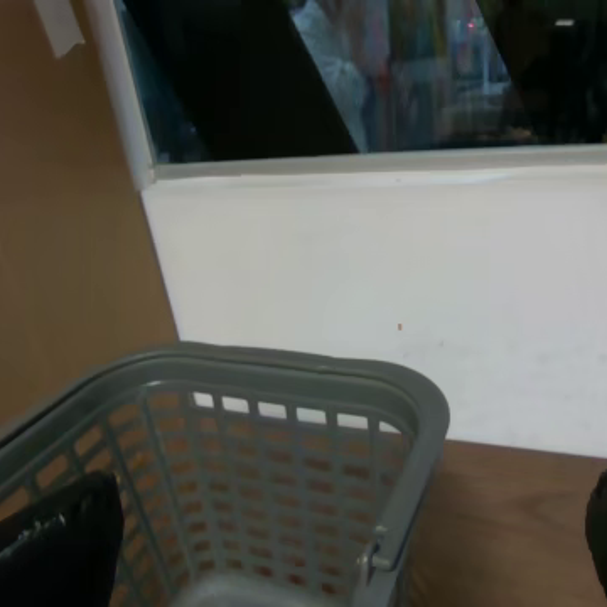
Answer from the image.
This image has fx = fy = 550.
the grey basket near 268,447 distance to camera: 44.4 cm
end effector lateral offset to the grey basket near 268,447: 6.8 cm left
